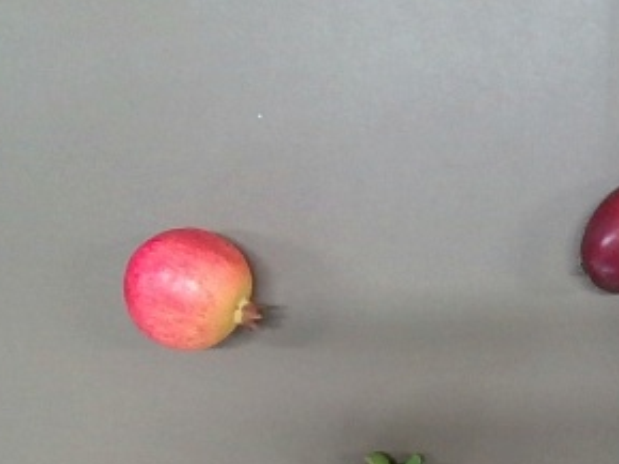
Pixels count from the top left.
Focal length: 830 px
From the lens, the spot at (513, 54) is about 51.7cm away.
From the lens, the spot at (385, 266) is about 55.3cm away.
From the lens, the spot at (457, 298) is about 54.5cm away.
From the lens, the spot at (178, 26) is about 56.3cm away.
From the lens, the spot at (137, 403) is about 60.6cm away.
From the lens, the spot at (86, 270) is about 60.0cm away.
